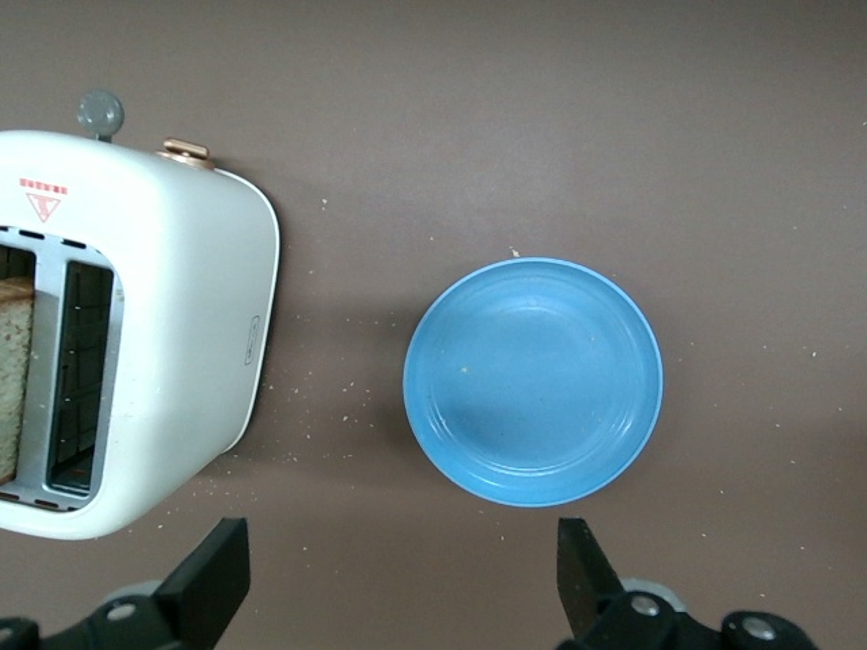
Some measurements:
In image space from the wrist cam, does the gripper go up or down toward the bread slice located at (x=16, y=290)?
(A) down
(B) up
B
For the fingers to point straight at the white toaster located at (x=145, y=251), how much horizontal and vertical travel is needed?
(A) 13.9 centimetres to the right, 9.4 centimetres down
(B) 13.9 centimetres to the right, 9.4 centimetres up
(C) 13.9 centimetres to the left, 9.4 centimetres down
(D) 13.9 centimetres to the left, 9.4 centimetres up
D
What lateral offset separates the bread slice located at (x=16, y=290) from the gripper's fingertips?
(A) 20.7 centimetres to the right
(B) 20.7 centimetres to the left
B
Before approaching the blue plate located at (x=534, y=366), how far must I move horizontally and vertically to be lined up?
(A) 8.7 centimetres to the left, 1.2 centimetres up
(B) 8.7 centimetres to the right, 1.2 centimetres up
B
how far till the fingertips are even with the bread slice located at (x=16, y=290)
(A) 11.0 centimetres
(B) 22.4 centimetres
A
Approach-axis distance from fingertips to the blue plate located at (x=534, y=366), please.
(A) 7.4 centimetres
(B) 13.8 centimetres
(C) 25.9 centimetres
C
